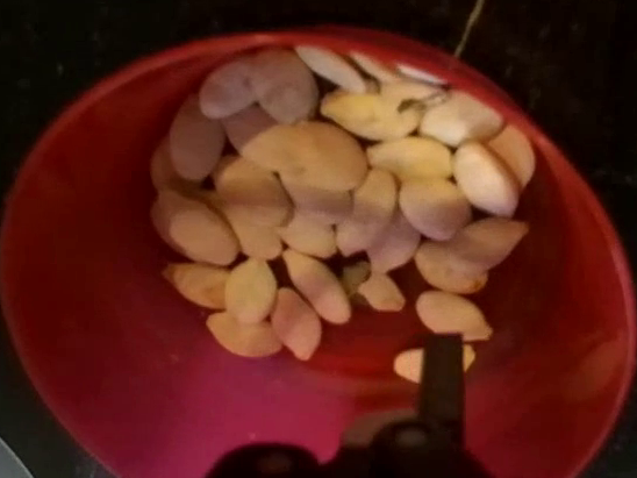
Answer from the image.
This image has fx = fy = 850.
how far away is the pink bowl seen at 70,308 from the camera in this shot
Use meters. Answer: 0.190 m
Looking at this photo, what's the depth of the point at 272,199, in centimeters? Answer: 19.7 cm
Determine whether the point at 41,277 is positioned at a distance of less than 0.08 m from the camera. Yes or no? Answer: No
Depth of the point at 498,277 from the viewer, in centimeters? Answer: 19.8 cm
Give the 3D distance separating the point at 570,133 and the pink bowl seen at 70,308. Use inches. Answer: 4.4 in
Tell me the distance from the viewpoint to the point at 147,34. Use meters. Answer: 0.192 m
